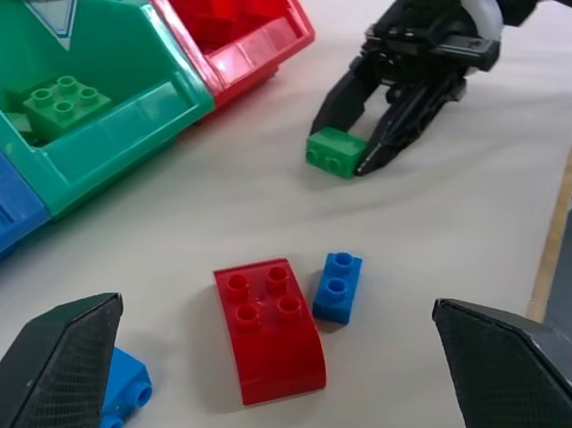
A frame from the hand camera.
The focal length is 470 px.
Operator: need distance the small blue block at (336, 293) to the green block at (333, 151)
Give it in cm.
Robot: 10.4 centimeters
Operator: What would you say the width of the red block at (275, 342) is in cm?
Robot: 3.0 centimeters
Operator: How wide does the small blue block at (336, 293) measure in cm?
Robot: 1.6 centimeters
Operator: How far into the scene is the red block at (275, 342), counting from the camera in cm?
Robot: 16.7 centimeters
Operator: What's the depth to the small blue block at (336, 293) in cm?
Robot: 18.6 centimeters
